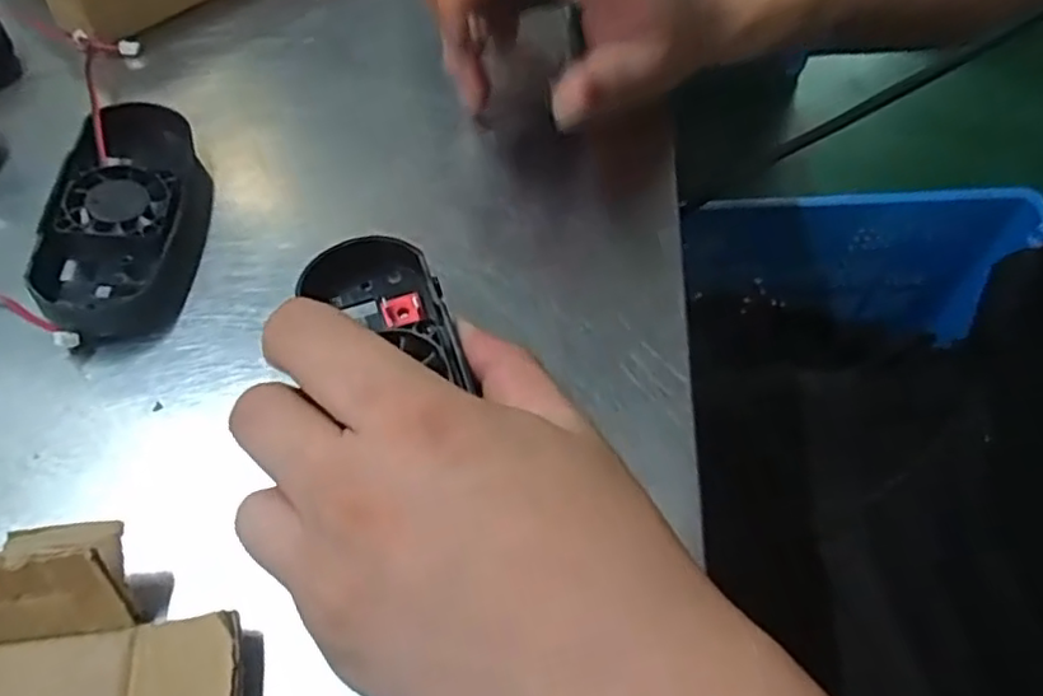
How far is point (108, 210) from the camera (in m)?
0.294
